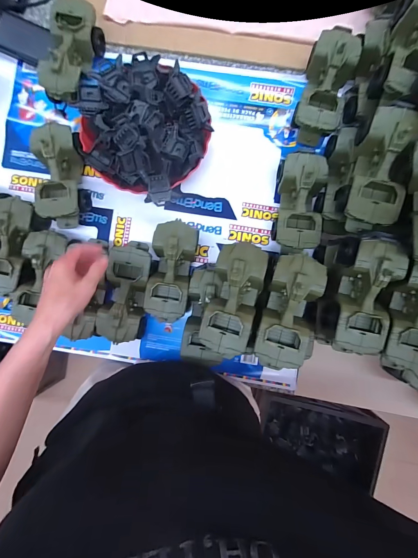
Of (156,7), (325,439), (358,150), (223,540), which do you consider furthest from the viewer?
(325,439)

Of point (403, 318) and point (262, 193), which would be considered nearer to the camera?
point (403, 318)

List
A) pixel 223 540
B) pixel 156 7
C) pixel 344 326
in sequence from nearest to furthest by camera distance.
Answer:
1. pixel 223 540
2. pixel 344 326
3. pixel 156 7

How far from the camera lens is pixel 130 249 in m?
0.48

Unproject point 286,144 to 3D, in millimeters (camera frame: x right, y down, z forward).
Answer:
(160, -276, 544)

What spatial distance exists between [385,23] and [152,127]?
0.44 m

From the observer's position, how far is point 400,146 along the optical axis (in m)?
0.39

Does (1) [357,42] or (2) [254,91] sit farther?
(2) [254,91]

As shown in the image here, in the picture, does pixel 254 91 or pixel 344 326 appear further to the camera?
pixel 254 91

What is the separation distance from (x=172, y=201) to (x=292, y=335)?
1.145ft

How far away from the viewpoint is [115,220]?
0.55 metres

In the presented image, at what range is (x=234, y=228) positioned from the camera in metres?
0.55

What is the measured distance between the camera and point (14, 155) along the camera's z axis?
0.56 meters

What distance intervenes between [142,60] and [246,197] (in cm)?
30.7

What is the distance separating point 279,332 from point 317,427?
81.2 cm

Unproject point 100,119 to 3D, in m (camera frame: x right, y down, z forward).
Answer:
(-0.196, -0.288, 0.478)

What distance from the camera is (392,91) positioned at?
40.9cm

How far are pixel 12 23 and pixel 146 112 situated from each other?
37.4cm

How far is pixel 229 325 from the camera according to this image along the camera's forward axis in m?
0.44

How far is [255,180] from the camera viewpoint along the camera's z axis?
21.47 inches

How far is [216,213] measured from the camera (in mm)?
549

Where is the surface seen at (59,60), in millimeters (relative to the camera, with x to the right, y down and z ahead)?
(-268, -390, 474)

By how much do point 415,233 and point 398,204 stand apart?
0.06 metres
